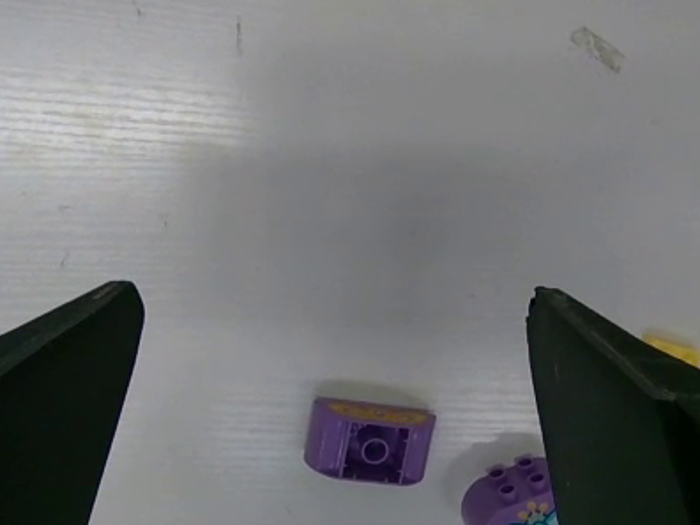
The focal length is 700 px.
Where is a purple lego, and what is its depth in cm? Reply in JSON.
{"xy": [365, 442], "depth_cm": 33.5}
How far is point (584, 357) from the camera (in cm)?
10.3
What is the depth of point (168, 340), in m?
0.34
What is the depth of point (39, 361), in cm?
10.9
